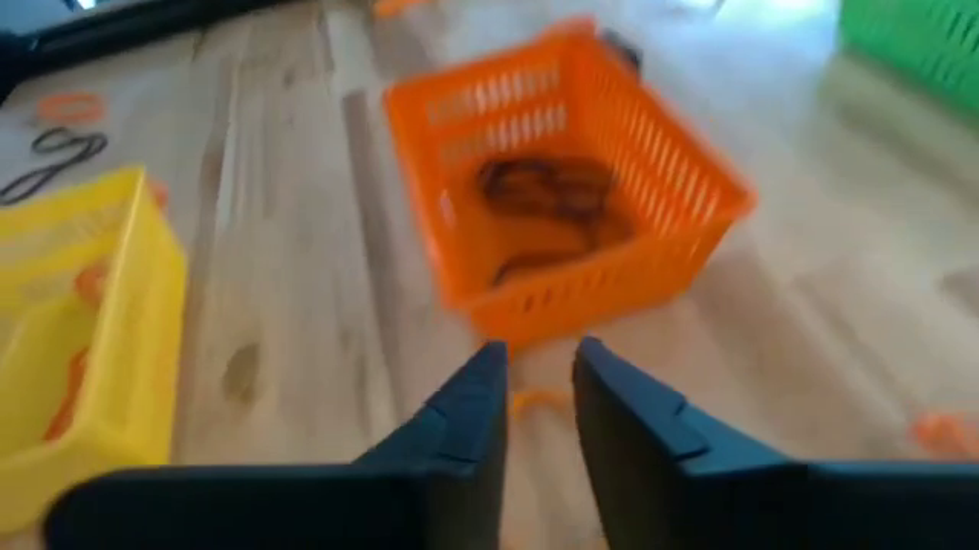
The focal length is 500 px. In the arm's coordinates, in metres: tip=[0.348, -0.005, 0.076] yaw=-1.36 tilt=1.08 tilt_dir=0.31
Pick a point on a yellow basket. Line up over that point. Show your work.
Yellow basket: pixel (97, 223)
Spot straight below the gripper: (573, 485)
Gap right in the picture: about -0.227 m
Gap up in the picture: about 0.126 m
Picture right, in the arm's axes = (cos(yaw), sin(yaw)) = (cos(-1.36), sin(-1.36)) = (0.209, -0.978)
Picture up, in the arm's axes = (-sin(yaw), cos(yaw)) = (0.978, 0.209)
Move = gap right * picture right + gap up * picture up = -0.227 * (0.209, -0.978) + 0.126 * (0.978, 0.209) = (0.076, 0.248) m
Target = tip + move = (0.348, -0.005) + (0.076, 0.248) = (0.424, 0.243) m
Distance to move = sqrt(0.076^2 + 0.248^2) = 0.259 m
Lined up before moving (within 0.02 m)? 0.259 >= 0.02, so no
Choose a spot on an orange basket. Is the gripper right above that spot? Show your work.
Orange basket: pixel (548, 100)
Spot straight below the gripper: (573, 485)
Gap right in the picture: about 0.007 m (measured parallel to the ground, though from here the point appears left of the landing spot)
Gap up in the picture: about 0.195 m
Picture right, in the arm's axes = (cos(yaw), sin(yaw)) = (cos(-1.36), sin(-1.36)) = (0.209, -0.978)
Picture up, in the arm's axes = (-sin(yaw), cos(yaw)) = (0.978, 0.209)
Move = gap right * picture right + gap up * picture up = 0.007 * (0.209, -0.978) + 0.195 * (0.978, 0.209) = (0.192, 0.034) m
Target = tip + move = (0.348, -0.005) + (0.192, 0.034) = (0.540, 0.029) m
Distance to move = sqrt(0.192^2 + 0.034^2) = 0.195 m
Lined up (within 0.02 m)? 0.195 >= 0.02, so no
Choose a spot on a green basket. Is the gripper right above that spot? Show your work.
Green basket: pixel (915, 32)
Spot straight below the gripper: (573, 485)
Gap right in the picture: about 0.200 m
Gap up in the picture: about 0.207 m
Picture right, in the arm's axes = (cos(yaw), sin(yaw)) = (cos(-1.36), sin(-1.36)) = (0.209, -0.978)
Picture up, in the arm's axes = (-sin(yaw), cos(yaw)) = (0.978, 0.209)
Move = gap right * picture right + gap up * picture up = 0.200 * (0.209, -0.978) + 0.207 * (0.978, 0.209) = (0.244, -0.152) m
Target = tip + move = (0.348, -0.005) + (0.244, -0.152) = (0.592, -0.157) m
Distance to move = sqrt(0.244^2 + (-0.152)^2) = 0.287 m
Lined up (within 0.02 m)? 0.287 >= 0.02, so no
